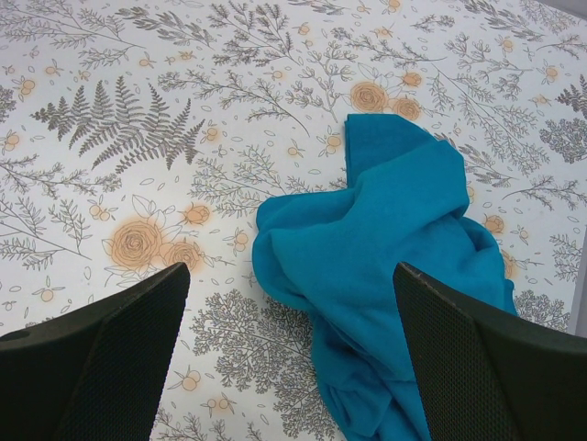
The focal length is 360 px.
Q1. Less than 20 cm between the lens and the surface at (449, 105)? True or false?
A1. False.

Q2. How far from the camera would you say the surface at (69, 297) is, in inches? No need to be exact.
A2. It's about 11 in away.

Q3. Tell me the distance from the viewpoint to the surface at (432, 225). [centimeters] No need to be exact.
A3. About 23 cm from the camera.

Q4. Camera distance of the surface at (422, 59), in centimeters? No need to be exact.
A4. Its depth is about 39 cm.

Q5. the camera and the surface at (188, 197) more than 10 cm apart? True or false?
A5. True.

